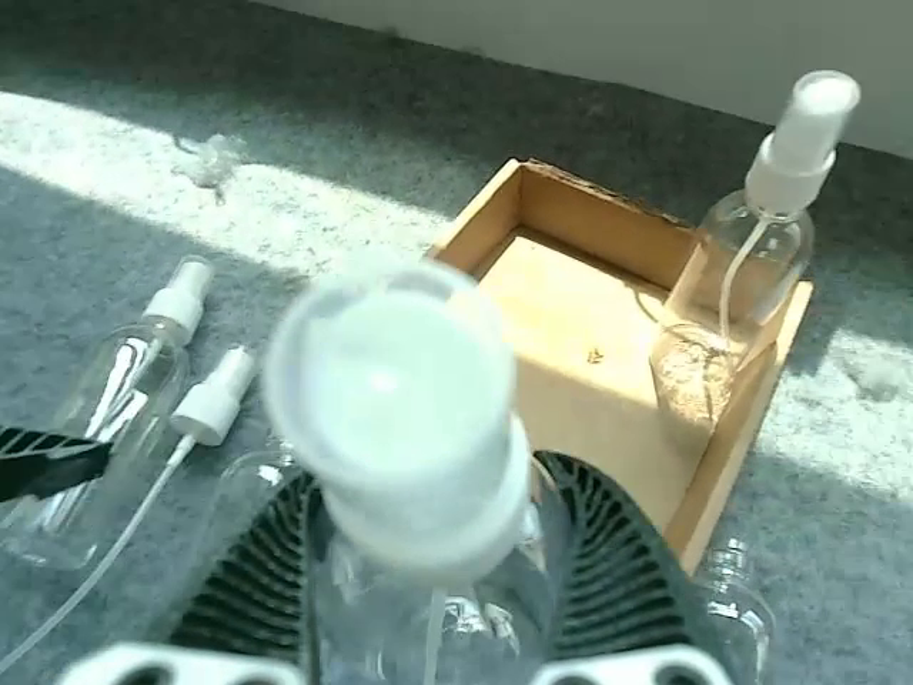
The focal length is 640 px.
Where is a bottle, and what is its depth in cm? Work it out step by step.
Position in the image: (124, 393)
Edges: (38, 564), (192, 257)
Size in the image = √((192 - 38)² + (564 - 257)²) = 343 px
Actual size ≈ 14.5 cm
Distance = focal length · actual size / size in the image = 640 · 14.5 / 343 = 27.1 cm
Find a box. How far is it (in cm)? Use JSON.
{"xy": [578, 263], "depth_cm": 33.8}
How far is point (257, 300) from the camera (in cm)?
32.4
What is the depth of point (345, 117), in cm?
40.6
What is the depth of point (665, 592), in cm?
8.6
